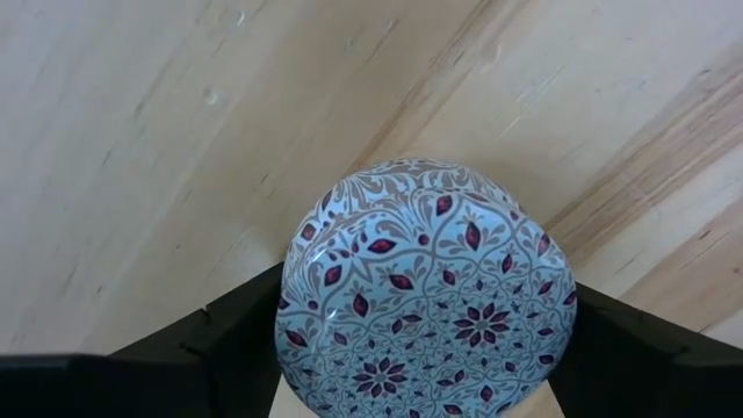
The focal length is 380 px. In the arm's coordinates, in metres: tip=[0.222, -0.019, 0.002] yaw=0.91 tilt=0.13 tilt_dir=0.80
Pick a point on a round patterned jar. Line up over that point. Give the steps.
Round patterned jar: pixel (430, 289)
Going straight down, the gripper lands at: (409, 278)
Error right in the picture: about -0.005 m, after correcting for the viewing angle (in raw pixels, the point is right of the landing spot)
Error up in the picture: about 0.019 m, after correcting for the viewing angle (in raw pixels, the point is below the landing spot)
Picture right, in the arm's axes = (cos(yaw), sin(yaw)) = (cos(0.91), sin(0.91)) = (0.614, 0.790)
Picture up, in the arm's axes = (-sin(yaw), cos(yaw)) = (-0.790, 0.614)
Move = error right * picture right + error up * picture up = -0.005 * (0.614, 0.790) + 0.019 * (-0.790, 0.614) = (-0.018, 0.008) m
New position = tip + move = (0.222, -0.019) + (-0.018, 0.008) = (0.204, -0.011) m
Length of the move = sqrt((-0.018)^2 + 0.008^2) = 0.01970 m
Lined up to begin with (within 0.02 m)? 0.01970 < 0.02, so yes
